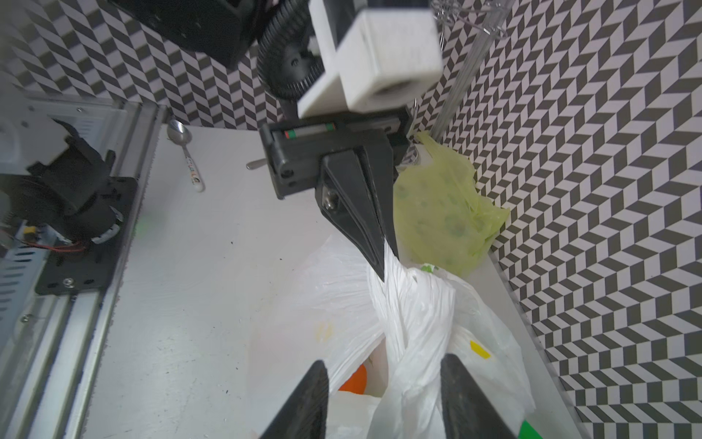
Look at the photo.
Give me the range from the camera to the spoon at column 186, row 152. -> 510 mm
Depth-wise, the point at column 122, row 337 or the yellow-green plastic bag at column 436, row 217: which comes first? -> the point at column 122, row 337
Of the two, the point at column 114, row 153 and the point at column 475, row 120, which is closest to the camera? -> the point at column 114, row 153
